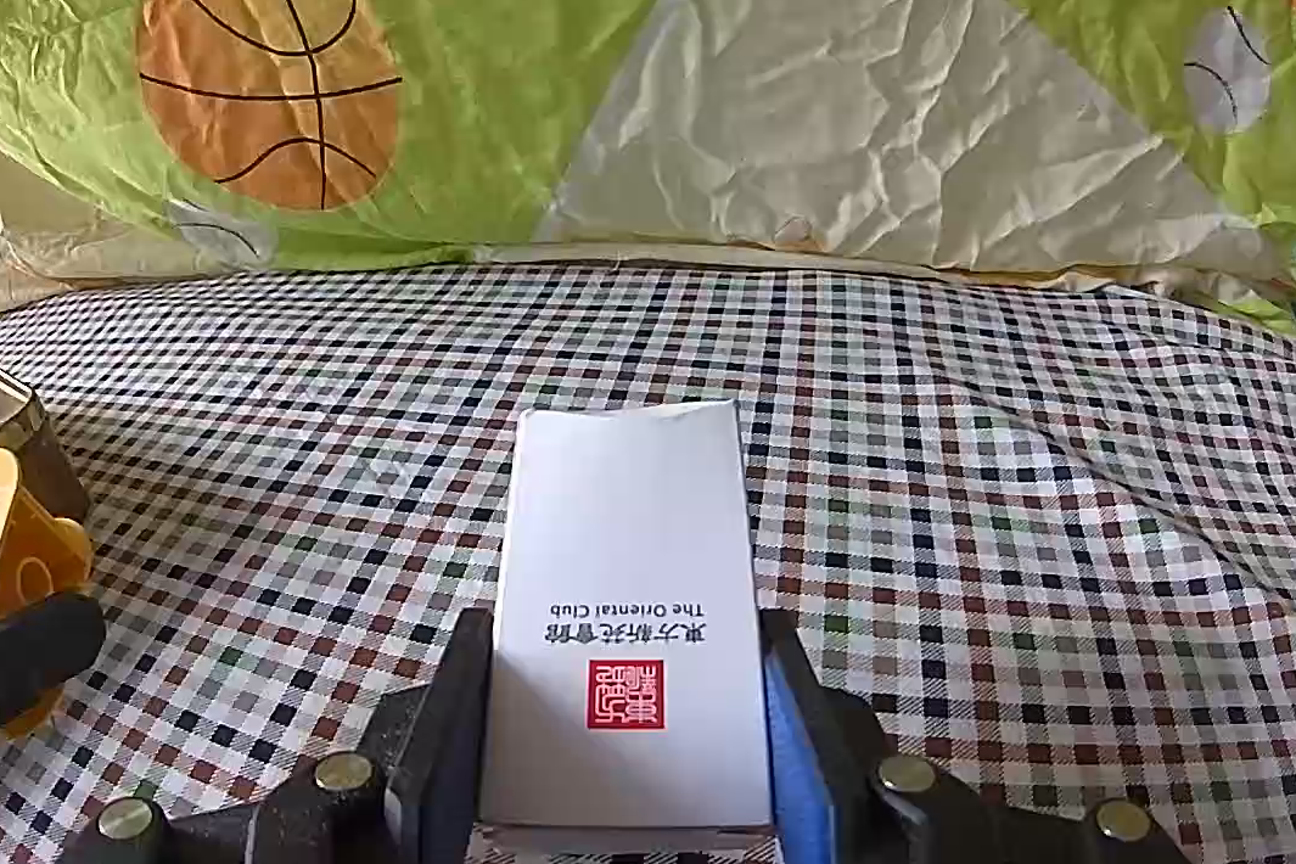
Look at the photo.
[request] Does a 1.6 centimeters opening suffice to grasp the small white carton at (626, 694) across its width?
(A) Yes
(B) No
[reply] B
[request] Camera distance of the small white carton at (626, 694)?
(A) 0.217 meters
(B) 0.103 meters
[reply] B
